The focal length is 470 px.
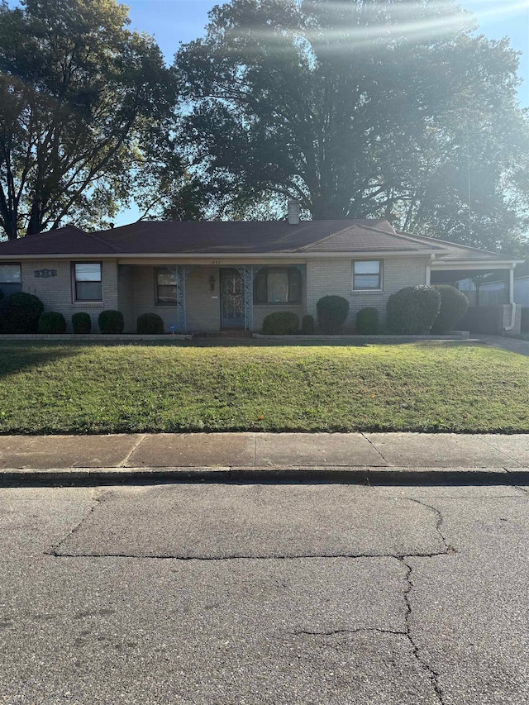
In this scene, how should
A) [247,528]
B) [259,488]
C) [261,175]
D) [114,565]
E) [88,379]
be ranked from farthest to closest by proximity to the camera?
1. [261,175]
2. [88,379]
3. [259,488]
4. [247,528]
5. [114,565]

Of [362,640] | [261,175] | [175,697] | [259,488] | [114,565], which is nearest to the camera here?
[175,697]

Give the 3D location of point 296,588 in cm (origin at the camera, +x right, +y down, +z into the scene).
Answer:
(21, 155, 309)

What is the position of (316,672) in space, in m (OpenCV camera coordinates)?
(0.26, 1.59, 2.32)

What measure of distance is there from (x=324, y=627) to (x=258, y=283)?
15.3 metres

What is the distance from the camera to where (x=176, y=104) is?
1054 inches

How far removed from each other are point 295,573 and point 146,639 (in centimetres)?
111

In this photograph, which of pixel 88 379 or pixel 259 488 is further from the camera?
pixel 88 379

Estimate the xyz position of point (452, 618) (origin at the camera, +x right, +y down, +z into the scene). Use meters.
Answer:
(1.11, 1.57, 2.76)

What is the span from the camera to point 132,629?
8.71 feet

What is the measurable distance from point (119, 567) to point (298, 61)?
98.0ft

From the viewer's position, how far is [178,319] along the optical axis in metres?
16.8

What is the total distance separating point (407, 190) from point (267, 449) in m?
26.7

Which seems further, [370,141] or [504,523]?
[370,141]

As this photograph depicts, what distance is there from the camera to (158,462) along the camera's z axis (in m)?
5.42

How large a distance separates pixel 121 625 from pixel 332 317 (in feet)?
42.1

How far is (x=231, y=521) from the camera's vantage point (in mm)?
4086

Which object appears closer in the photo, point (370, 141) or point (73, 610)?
point (73, 610)

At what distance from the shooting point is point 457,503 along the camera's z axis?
4.50m

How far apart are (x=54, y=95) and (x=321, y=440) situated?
26.0 metres

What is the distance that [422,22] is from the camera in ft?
83.8

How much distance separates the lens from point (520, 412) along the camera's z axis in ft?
24.1

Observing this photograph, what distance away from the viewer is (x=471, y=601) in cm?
293
